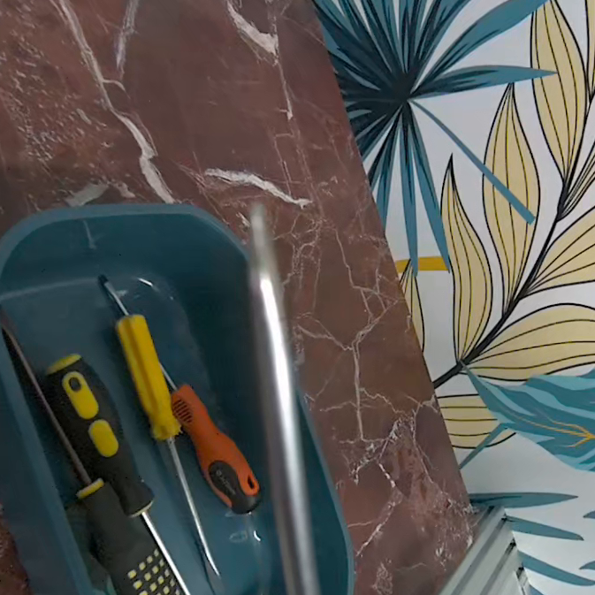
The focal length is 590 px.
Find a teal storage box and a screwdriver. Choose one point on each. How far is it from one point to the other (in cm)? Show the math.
Teal storage box: pixel (164, 252), depth ~ 34.6 cm
Screwdriver: pixel (222, 462), depth ~ 35.5 cm
Gap across the image ~ 12.1 cm
Depth gap = 35.5 - 34.6 = 0.9 cm
Total distance = sqrt(gap across the image**2 + depth gap**2) = sqrt(12.1**2 + 0.9**2) = 12.1 cm
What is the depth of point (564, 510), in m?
0.68
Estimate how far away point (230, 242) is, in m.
0.35
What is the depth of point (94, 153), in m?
0.37
